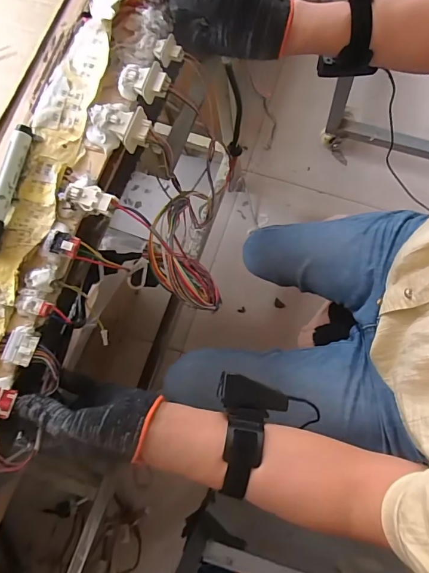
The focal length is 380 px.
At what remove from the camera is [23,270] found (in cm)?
38.6

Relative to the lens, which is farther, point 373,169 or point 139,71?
point 373,169

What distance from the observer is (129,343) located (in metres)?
1.11

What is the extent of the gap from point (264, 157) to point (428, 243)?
0.95 metres

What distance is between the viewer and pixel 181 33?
1.394 ft

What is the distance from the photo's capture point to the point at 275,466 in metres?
0.35

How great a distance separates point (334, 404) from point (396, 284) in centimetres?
20.4

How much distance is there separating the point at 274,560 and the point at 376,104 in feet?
3.70

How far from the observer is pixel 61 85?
41.0 centimetres

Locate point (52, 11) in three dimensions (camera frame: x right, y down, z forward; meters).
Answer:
(-0.177, -0.311, 0.430)

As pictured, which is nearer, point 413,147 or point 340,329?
point 340,329

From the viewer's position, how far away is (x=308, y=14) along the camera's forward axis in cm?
38.1

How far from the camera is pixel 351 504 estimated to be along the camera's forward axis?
334mm

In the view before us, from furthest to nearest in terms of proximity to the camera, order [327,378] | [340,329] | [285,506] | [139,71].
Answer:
[340,329]
[327,378]
[139,71]
[285,506]

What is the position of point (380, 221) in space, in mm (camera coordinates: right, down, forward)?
(276, -108, 586)

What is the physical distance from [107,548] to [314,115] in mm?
1335

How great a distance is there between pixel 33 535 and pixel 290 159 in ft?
4.24

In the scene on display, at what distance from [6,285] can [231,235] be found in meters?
0.83

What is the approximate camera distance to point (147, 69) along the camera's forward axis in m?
0.40

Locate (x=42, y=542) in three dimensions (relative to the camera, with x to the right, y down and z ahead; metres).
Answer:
(-0.447, 0.679, 1.145)

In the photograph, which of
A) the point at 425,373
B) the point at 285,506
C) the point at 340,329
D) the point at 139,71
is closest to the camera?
the point at 425,373

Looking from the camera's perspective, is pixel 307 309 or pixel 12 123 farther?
pixel 307 309

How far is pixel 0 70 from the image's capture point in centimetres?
43.0
